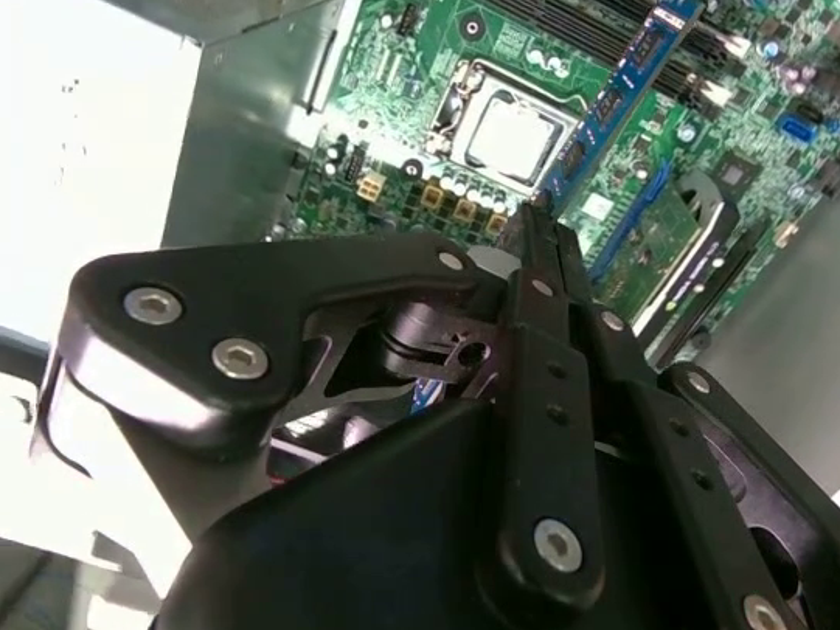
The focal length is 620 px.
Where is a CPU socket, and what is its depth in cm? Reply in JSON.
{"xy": [500, 128], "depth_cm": 29.6}
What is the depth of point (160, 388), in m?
0.068
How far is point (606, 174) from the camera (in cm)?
31.2
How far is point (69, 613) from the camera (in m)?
1.835
